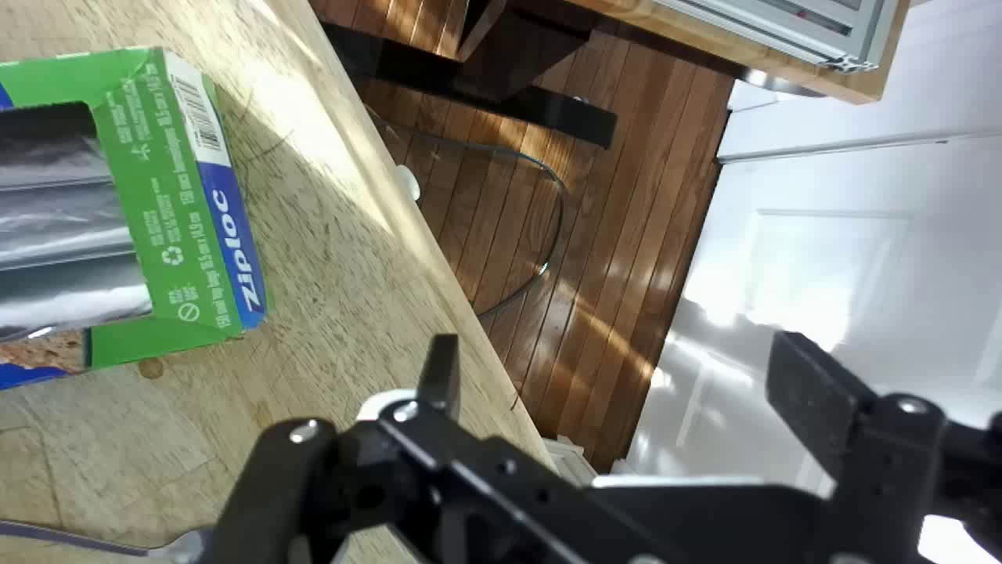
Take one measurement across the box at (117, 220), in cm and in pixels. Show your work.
Real size ≈ 12.7 cm
Endpoints: (96, 53), (135, 360)
Size in pixels = √((135 - 96)² + (360 - 53)²) = 309 px
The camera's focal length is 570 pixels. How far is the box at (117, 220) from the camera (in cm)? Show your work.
Depth = focal length × real size / size in pixels = 570 × 12.7 / 309 = 23.4 cm
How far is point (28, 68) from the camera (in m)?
0.228
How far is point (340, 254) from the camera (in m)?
0.338
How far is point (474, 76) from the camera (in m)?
0.918
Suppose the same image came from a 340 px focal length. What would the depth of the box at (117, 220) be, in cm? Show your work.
Depth = focal length × real size / size in pixels = 340 × 12.7 / 309 = 14.0 cm
